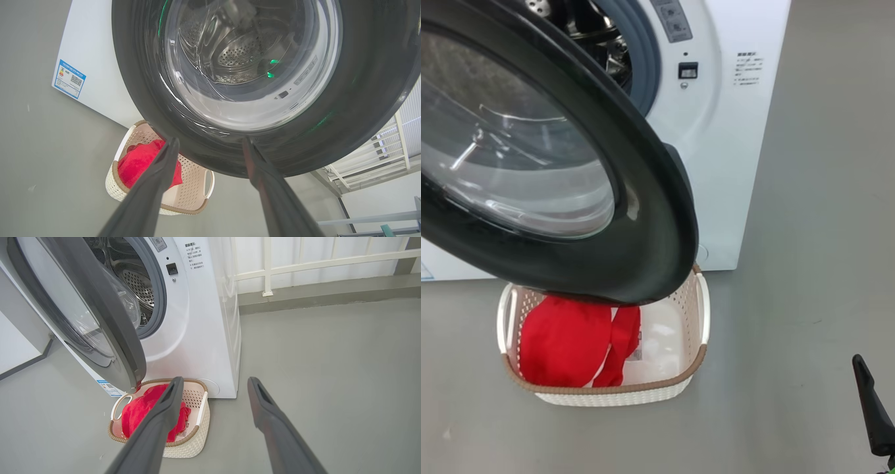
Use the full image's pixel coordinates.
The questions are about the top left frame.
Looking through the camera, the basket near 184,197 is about 56 centimetres away.
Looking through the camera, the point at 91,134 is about 48 centimetres away.
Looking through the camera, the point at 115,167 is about 37 centimetres away.
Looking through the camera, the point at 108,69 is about 41 centimetres away.
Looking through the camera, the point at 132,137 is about 43 centimetres away.
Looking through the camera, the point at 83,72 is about 41 centimetres away.
